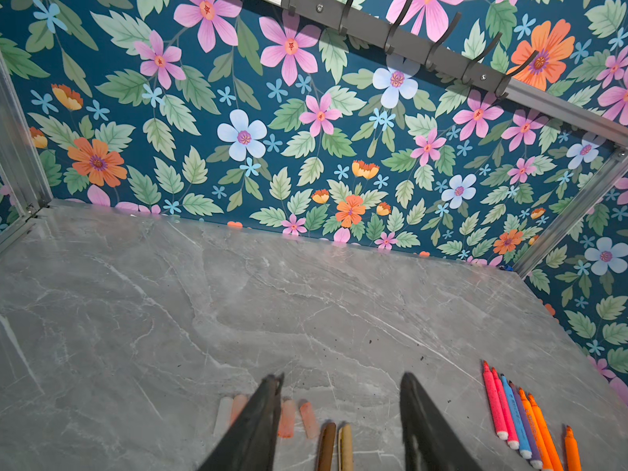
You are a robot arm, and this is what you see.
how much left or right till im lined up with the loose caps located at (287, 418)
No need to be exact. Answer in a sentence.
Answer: The off-center distance of the loose caps located at (287, 418) from the gripper centerline is 7 centimeters left.
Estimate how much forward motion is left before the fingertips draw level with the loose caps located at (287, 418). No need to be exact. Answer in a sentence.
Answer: The gripper's remaining advance to be level with the loose caps located at (287, 418) is 14 centimeters.
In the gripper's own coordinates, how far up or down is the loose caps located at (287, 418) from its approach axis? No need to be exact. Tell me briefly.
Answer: It's 25 centimeters down in the gripper's frame.
